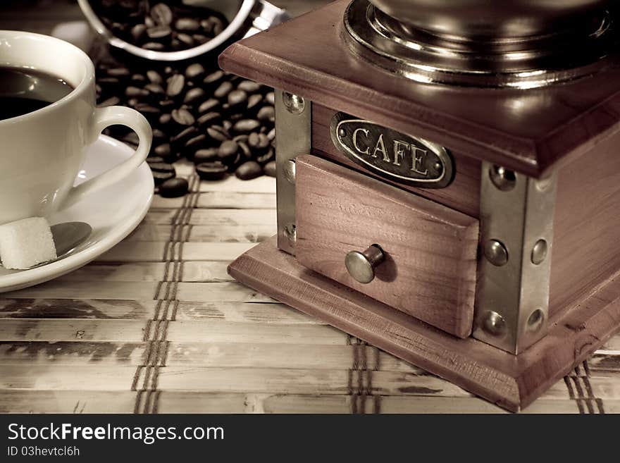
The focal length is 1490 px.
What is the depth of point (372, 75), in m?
0.556
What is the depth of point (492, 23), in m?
0.529
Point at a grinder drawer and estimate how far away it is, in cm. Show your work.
Location: (387, 244)
Endpoints: (295, 186), (473, 297)
Span in the image = sqrt((473 - 295)**2 + (297 - 186)**2) = 210 px
Actual span ~ 8.1 cm
Distance = focal length * actual span / span in the image = 1490 * 8.1 / 210 = 57.5 cm
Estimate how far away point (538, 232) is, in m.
0.541
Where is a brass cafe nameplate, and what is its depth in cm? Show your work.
Location: (392, 152)
Endpoints: (330, 127), (452, 177)
Span in the image = sqrt((452 - 330)**2 + (177 - 127)**2) = 132 px
Actual span ~ 5.0 cm
Distance = focal length * actual span / span in the image = 1490 * 5.0 / 132 = 56.4 cm
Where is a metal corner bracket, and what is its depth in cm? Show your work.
Location: (513, 258)
Endpoints: (509, 351), (518, 173)
Span in the image = sqrt((518 - 509)**2 + (351 - 173)**2) = 178 px
Actual span ~ 6.5 cm
Distance = focal length * actual span / span in the image = 1490 * 6.5 / 178 = 54.4 cm
